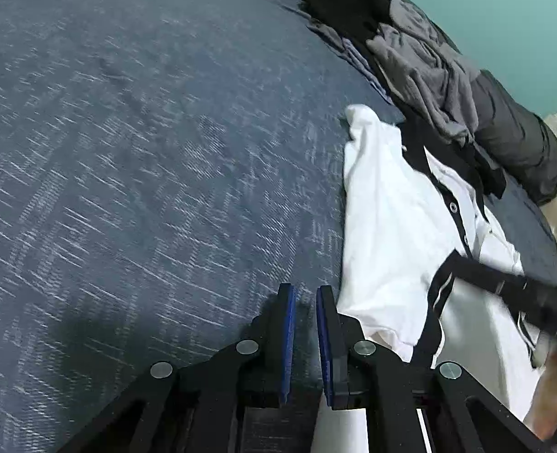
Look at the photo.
(1) So is the bed at pixel (121, 134) further from the camera than 0.2 m, would you say?
Solution: No.
(2) Give me the range from the camera to the shirt at pixel (395, 235). Give it in m. Round it.
Solution: Approximately 0.19 m.
(3) Which has the larger depth value, the point at (67, 174) or the point at (393, 147)?
Solution: The point at (393, 147).
(4) Measure the straight-line distance from the point at (168, 99) to the bed at pixel (121, 134). Give it in m. Round it.
Solution: Approximately 0.05 m.
(5) Need the farther of the point at (172, 87) and the point at (419, 142) from the camera.
Solution: The point at (419, 142).
(6) Report the point-to-point distance between the point at (196, 113) and the shirt at pixel (395, 235). Give it in m. Round it.
Solution: Approximately 0.16 m.
(7) For this image, determine the depth of the point at (168, 99). Give it in m. Round it.
Solution: Approximately 0.16 m.
(8) How much is the distance from the point at (393, 147) to the point at (419, 142), in m? Round it.
Solution: Approximately 0.08 m.
